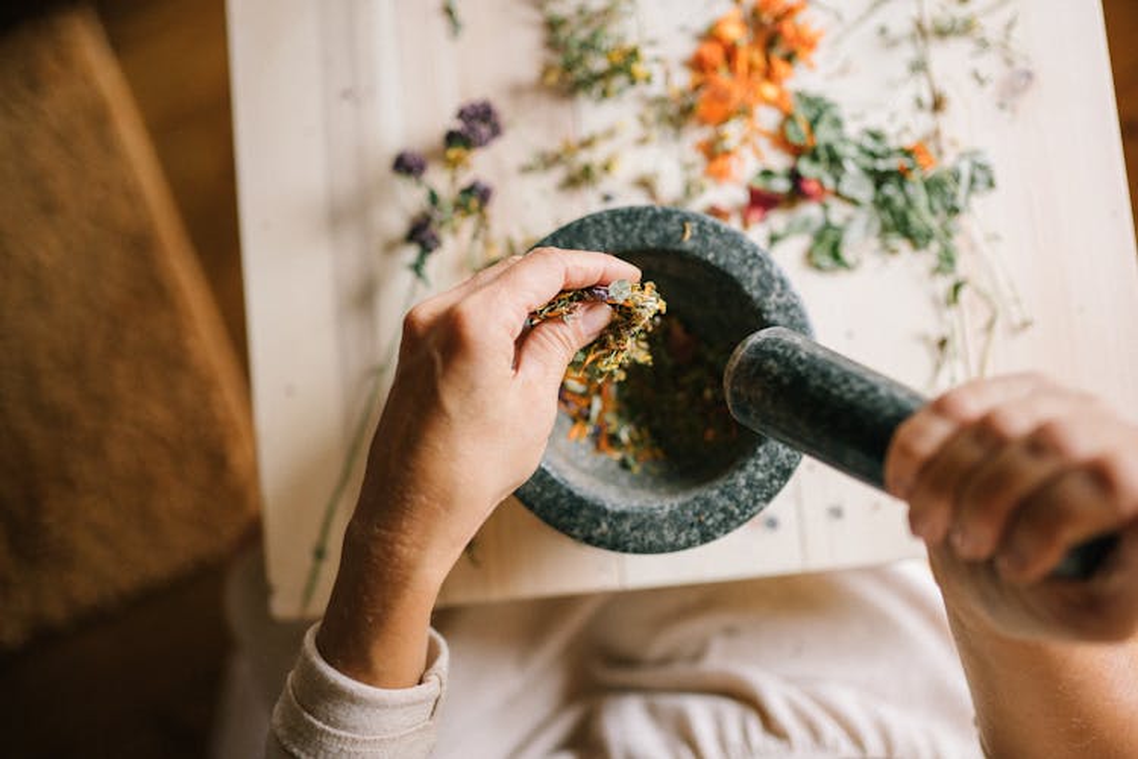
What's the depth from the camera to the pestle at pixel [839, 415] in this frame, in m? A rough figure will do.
About 0.44 metres.
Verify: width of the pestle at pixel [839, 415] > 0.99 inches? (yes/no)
Yes
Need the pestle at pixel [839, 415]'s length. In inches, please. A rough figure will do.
Roughly 6 inches at its longest.
